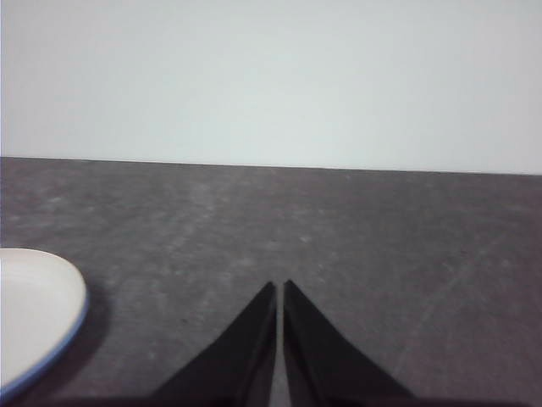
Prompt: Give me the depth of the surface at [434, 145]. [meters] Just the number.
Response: 0.693

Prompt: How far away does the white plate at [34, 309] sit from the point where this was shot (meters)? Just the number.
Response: 0.356

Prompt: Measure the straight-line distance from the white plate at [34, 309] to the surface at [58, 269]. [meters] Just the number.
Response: 0.042

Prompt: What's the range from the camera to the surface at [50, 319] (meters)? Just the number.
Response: 0.341

